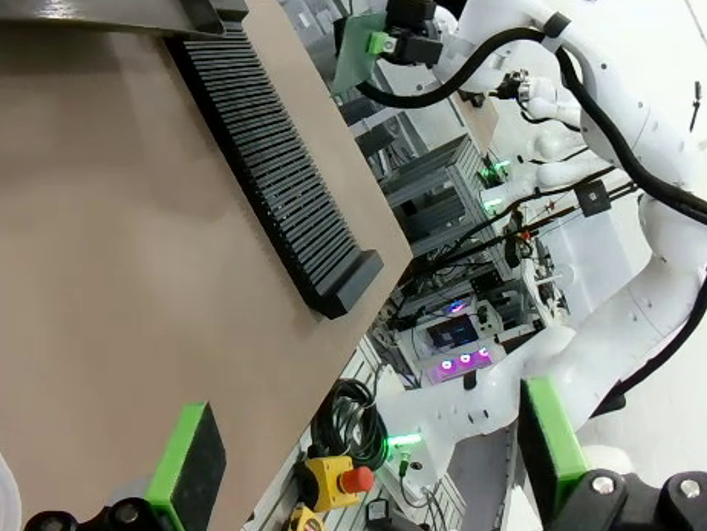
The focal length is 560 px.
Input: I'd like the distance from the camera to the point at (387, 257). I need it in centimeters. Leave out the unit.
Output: 100.1
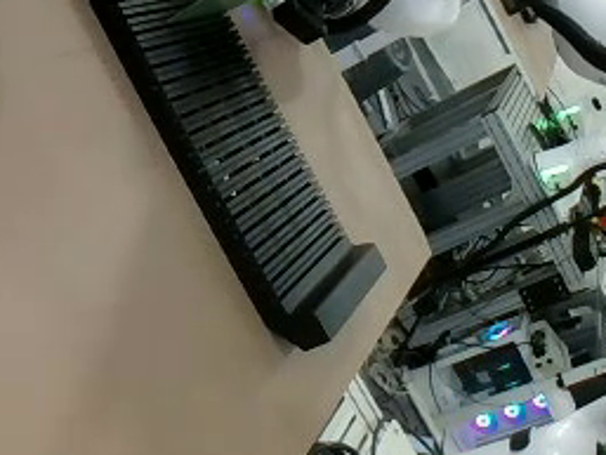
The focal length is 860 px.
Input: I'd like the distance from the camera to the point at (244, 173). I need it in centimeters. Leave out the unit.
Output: 75.3
